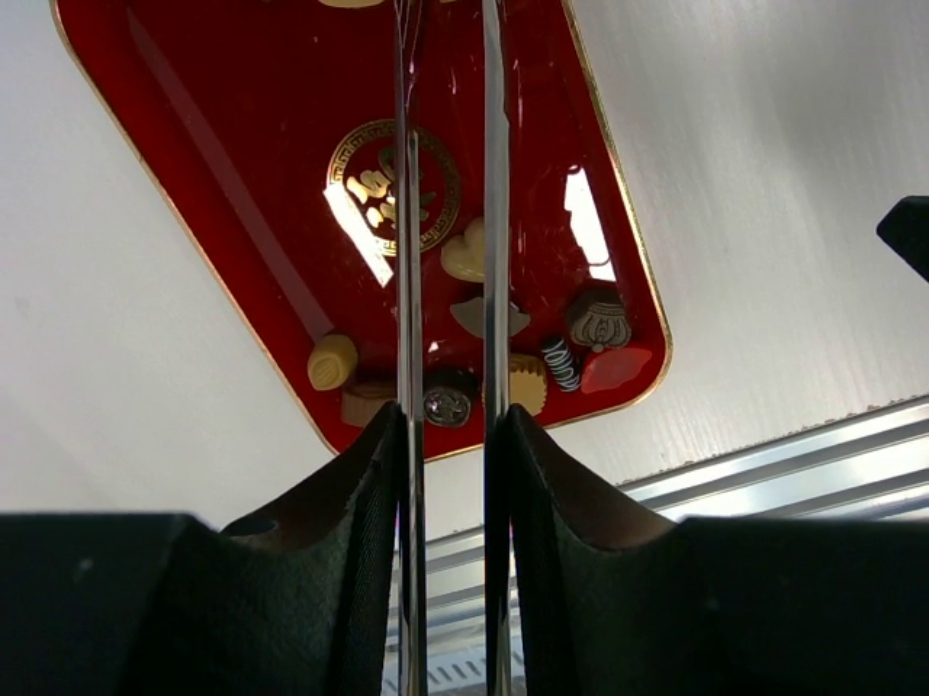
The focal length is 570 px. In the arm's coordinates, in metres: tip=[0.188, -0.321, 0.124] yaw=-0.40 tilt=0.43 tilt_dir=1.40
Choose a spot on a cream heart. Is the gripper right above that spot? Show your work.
Cream heart: at (462, 253)
Where the gripper would land: (479, 290)
Offset right in the image ≈ -0.008 m
Offset up in the image ≈ 0.016 m
Image right, in the arm's axes = (cos(yaw), sin(yaw)) = (cos(-0.40), sin(-0.40)) = (0.921, -0.389)
Image up, in the arm's axes = (-sin(yaw), cos(yaw)) = (0.389, 0.921)
Move = offset right · image right + offset up · image up = -0.008 · (0.921, -0.389) + 0.016 · (0.389, 0.921) = (-0.001, 0.018) m
Goal = tip + move = (0.188, -0.321) + (-0.001, 0.018) = (0.187, -0.303) m
Distance to move = √((-0.001)² + 0.018²) = 0.018 m
Lined up (within 0.02 m)? 0.018 < 0.02, so yes
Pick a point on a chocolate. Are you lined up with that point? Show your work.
Chocolate: at (559, 358)
Where the gripper would land: (479, 290)
Offset right in the image ≈ 0.036 m
Offset up in the image ≈ -0.031 m
Image right, in the arm's axes = (cos(yaw), sin(yaw)) = (cos(-0.40), sin(-0.40)) = (0.921, -0.389)
Image up, in the arm's axes = (-sin(yaw), cos(yaw)) = (0.389, 0.921)
Move = offset right · image right + offset up · image up = 0.036 · (0.921, -0.389) + (-0.031) · (0.389, 0.921) = (0.021, -0.043) m
Goal = tip + move = (0.188, -0.321) + (0.021, -0.043) = (0.209, -0.364) m
Distance to move = √(0.021² + (-0.043)²) = 0.048 m
Lined up (within 0.02 m)? 0.048 ≥ 0.02, so no
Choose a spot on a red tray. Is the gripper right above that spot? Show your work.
Red tray: at (253, 105)
Where the gripper would land: (479, 290)
Offset right in the image ≈ -0.091 m
Offset up in the image ≈ 0.070 m
Image right, in the arm's axes = (cos(yaw), sin(yaw)) = (cos(-0.40), sin(-0.40)) = (0.921, -0.389)
Image up, in the arm's axes = (-sin(yaw), cos(yaw)) = (0.389, 0.921)
Move = offset right · image right + offset up · image up = -0.091 · (0.921, -0.389) + 0.070 · (0.389, 0.921) = (-0.057, 0.100) m
Goal = tip + move = (0.188, -0.321) + (-0.057, 0.100) = (0.131, -0.221) m
Distance to move = √((-0.057)² + 0.100²) = 0.115 m
Lined up (within 0.02 m)? 0.115 ≥ 0.02, so no
